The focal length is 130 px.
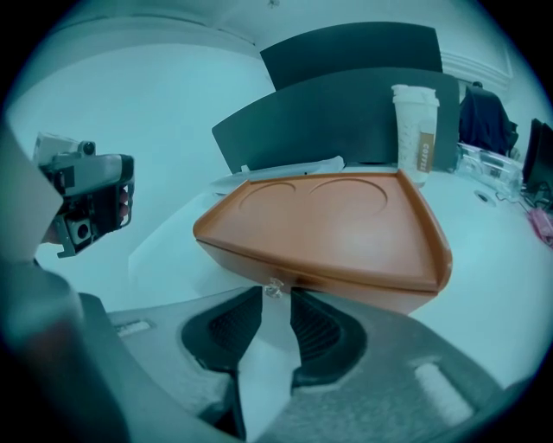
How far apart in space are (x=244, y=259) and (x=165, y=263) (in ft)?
1.01

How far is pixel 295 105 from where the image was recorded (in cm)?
29.2

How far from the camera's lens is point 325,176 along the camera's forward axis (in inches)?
6.72

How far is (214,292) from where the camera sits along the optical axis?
176 mm

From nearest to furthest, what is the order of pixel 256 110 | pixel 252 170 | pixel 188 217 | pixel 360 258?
1. pixel 360 258
2. pixel 256 110
3. pixel 188 217
4. pixel 252 170

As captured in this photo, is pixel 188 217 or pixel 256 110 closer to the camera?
pixel 256 110

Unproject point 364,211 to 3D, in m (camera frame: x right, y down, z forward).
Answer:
(0.078, -0.008, 0.104)

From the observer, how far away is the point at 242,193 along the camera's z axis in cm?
21.7

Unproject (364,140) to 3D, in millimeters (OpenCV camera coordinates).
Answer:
(234, -215, 280)

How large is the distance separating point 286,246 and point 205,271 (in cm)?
19.2

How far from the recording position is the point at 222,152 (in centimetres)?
53.5

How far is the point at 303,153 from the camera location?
0.39 m

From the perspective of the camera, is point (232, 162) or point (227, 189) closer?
point (227, 189)

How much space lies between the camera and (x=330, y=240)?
9.4 cm

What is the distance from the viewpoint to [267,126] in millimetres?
373

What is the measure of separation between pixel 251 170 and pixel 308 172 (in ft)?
1.14

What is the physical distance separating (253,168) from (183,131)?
44.9cm

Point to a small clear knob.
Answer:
[275,288]
